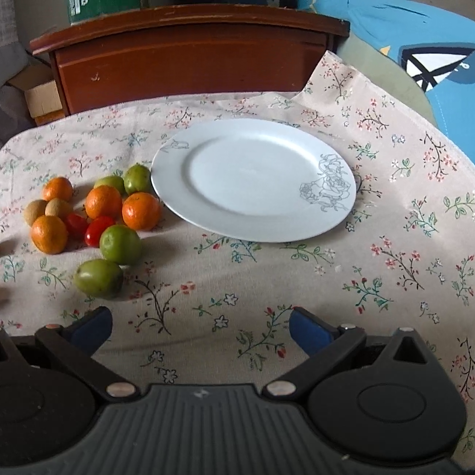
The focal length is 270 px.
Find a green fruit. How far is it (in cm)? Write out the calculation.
Pixel: (120, 244)
Edge pixels: (99, 244), (141, 244)
Apparent size = 141 − 99 = 42 px
Actual size ≈ 3.0 cm
Depth = focal length × actual size ÷ apparent size = 270 × 3.0 ÷ 42 = 19.3 cm
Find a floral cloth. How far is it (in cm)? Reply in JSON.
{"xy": [203, 310], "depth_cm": 17.4}
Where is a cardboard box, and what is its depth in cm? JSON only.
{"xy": [34, 79], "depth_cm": 50.1}
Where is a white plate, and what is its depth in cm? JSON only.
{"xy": [239, 178], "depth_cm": 25.8}
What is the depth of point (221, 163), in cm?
27.5
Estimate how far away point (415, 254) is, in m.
0.19
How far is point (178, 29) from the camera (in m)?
0.30
